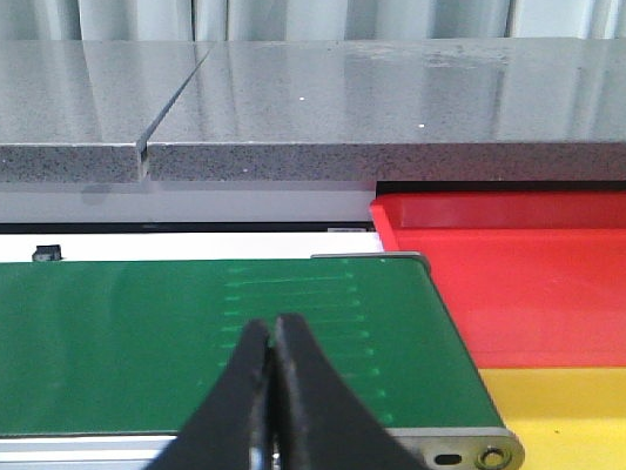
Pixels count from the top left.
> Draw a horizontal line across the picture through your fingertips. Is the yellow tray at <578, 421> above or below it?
below
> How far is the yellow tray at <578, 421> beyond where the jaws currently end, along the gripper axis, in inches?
around 6.5 in
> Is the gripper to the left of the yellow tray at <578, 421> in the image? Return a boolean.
true
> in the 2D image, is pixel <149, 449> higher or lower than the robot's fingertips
lower
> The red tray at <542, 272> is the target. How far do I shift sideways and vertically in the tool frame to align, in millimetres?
228 mm to the right / 152 mm down
